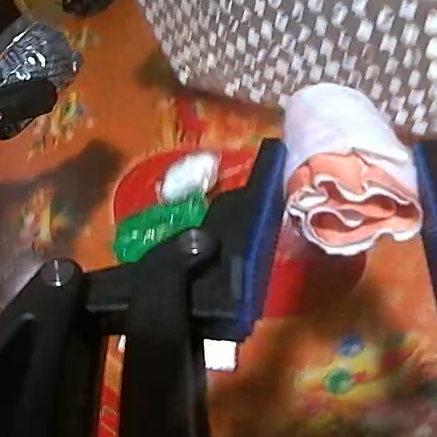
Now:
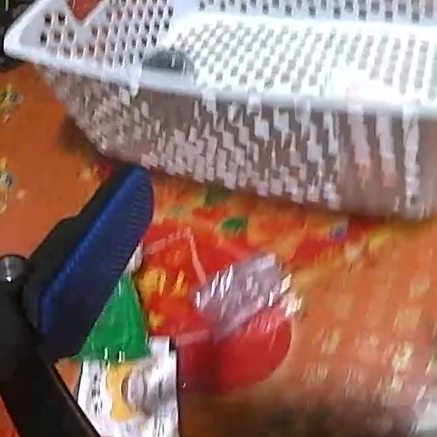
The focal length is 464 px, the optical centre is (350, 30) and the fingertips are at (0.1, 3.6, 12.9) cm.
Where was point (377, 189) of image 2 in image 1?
out of view
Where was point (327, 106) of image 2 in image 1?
out of view
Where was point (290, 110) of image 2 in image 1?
[396, 7]
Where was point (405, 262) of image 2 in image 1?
out of view
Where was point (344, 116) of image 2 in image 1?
out of view
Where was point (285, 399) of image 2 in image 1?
[355, 324]
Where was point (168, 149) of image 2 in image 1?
[258, 68]
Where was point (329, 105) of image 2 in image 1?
out of view
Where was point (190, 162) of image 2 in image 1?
[278, 83]
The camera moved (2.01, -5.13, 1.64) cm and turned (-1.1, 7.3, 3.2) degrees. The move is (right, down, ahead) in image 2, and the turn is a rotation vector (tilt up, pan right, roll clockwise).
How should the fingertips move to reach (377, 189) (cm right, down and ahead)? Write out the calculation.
Same point in image 1: out of view, so can't triangulate
Depth ≈ 24.0 cm
Right of the camera ≈ 1.4 cm
Down from the camera ≈ 8.6 cm
From the fingertips = (right, down, depth) − fingertips = (1.4, 8.6, 24.0) − (0.1, 3.6, 12.9) = (1.3, 5.0, 11.1) cm
Between the fingers? no
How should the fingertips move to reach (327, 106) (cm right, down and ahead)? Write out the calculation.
Same point in image 1: out of view, so can't triangulate
Depth ≈ 19.1 cm
Right of the camera = (x − centre x) × depth / focal length = (327 − 350) × 19.1 / 464 = -0.9 cm
Down from the camera = (y − centre y) × depth / focal length = (106 − 30) × 19.1 / 464 = 3.1 cm
From the fingertips = (right, down, depth) − fingertips = (-0.9, 3.1, 19.1) − (0.1, 3.6, 12.9) = (-1.0, -0.5, 6.2) cm
Between the fingers? no
